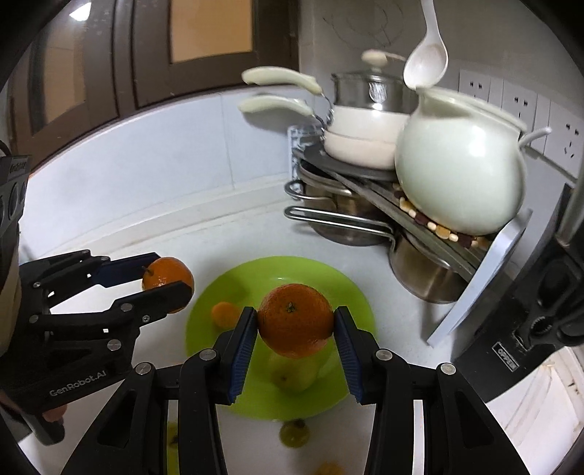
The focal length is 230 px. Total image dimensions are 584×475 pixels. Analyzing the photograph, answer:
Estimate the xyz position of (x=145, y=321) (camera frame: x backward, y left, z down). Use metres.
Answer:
(-0.099, 0.081, 0.038)

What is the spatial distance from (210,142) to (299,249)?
0.859ft

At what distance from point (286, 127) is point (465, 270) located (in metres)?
0.40

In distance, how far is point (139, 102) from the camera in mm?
298

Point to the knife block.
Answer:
[540,311]

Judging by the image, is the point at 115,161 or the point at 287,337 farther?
the point at 115,161

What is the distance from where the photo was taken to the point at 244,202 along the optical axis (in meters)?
0.46

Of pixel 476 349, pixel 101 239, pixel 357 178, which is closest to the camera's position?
pixel 476 349

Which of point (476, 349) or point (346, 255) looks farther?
point (346, 255)

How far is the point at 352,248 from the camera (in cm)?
37.4

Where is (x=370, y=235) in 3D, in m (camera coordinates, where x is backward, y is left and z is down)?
(-0.355, -0.124, -0.026)

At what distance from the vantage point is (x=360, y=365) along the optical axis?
0.231 feet

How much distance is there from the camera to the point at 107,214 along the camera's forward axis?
348mm

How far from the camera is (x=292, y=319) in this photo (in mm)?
104

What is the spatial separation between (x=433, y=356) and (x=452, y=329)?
59 mm

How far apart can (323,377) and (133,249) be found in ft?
1.42

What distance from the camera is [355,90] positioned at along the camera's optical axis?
253 millimetres

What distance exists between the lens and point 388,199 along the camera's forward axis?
0.24 metres
